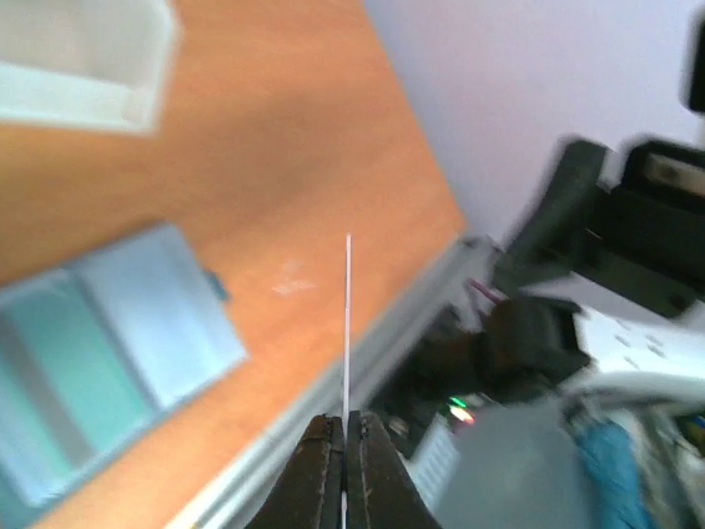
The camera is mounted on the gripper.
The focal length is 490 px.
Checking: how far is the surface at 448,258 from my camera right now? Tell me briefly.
Roughly 624 mm.
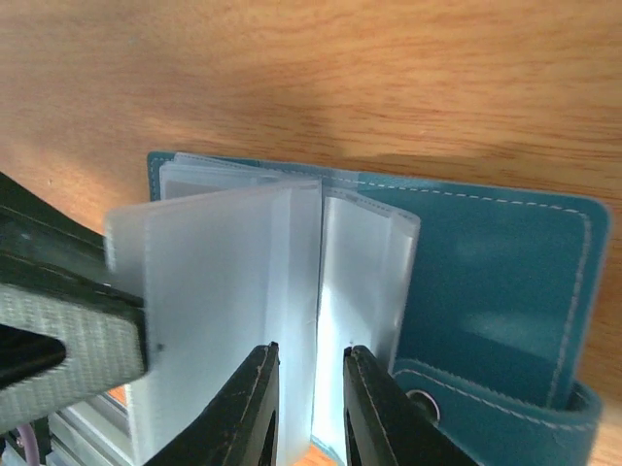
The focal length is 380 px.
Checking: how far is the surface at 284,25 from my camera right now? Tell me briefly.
Roughly 122 mm.
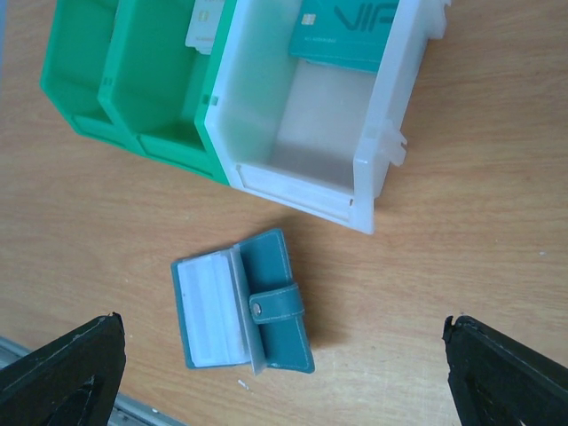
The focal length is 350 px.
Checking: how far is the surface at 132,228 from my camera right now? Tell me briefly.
Roughly 391 mm.
